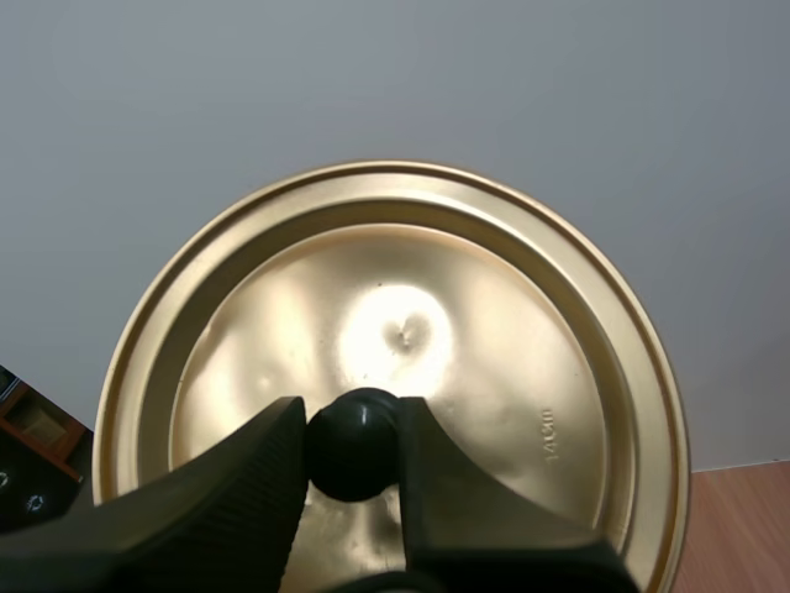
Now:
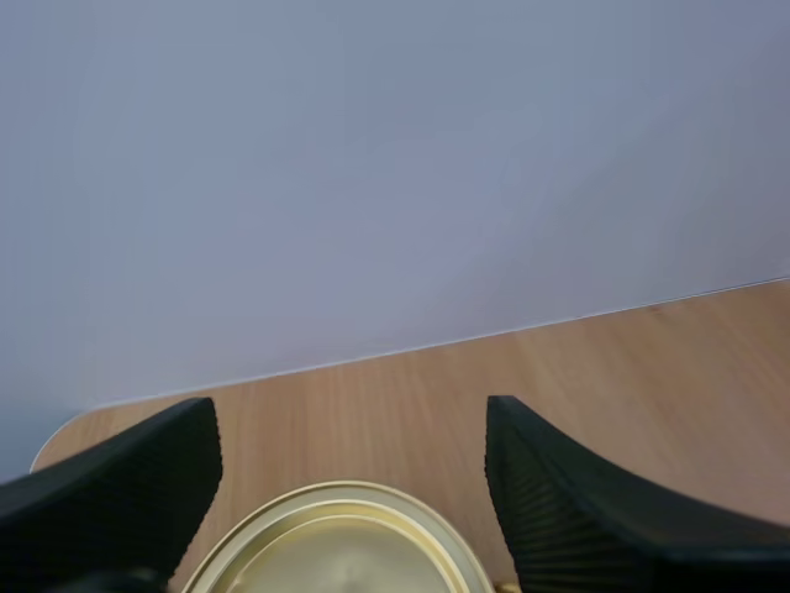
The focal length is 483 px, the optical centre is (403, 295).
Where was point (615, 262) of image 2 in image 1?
[712, 447]
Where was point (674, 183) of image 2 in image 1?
[737, 392]
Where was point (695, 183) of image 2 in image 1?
[757, 390]
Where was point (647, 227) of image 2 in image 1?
[729, 422]
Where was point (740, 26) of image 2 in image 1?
[735, 307]
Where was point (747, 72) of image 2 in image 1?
[758, 326]
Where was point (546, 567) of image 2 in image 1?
on the gripper
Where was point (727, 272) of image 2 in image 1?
out of view
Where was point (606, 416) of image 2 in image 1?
out of view
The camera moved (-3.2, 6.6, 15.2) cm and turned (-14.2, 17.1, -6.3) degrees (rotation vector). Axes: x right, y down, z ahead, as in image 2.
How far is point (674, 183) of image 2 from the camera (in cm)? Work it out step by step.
Same point in image 1: (737, 392)
Lens distortion: small
Without the rotation = (737, 392) rotated by (14.2, -17.1, 6.3) degrees = (547, 289)
Disparity in x = 547 - 674 = -127 px
Pixels from centre = 547 - 403 = 144 px
Depth = (focal length * move right - pixels from centre * move ahead) / disparity = (483 * (-3.2) - 144 * 15.2) / (-127) = (-1545.6 - 2188.8) / (-127) = -3734.4 / (-127) = 29.4 cm
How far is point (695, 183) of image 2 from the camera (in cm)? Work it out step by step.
Same point in image 1: (757, 390)
Lens distortion: small
Without the rotation = (757, 390) rotated by (14.2, -17.1, 6.3) degrees = (561, 288)
Disparity in x = 561 - 695 = -134 px
Pixels from centre = 561 - 403 = 158 px
Depth = (focal length * move right - pixels from centre * move ahead) / disparity = (483 * (-3.2) - 158 * 15.2) / (-134) = (-1545.6 - 2401.6) / (-134) = -3947.2 / (-134) = 29.5 cm
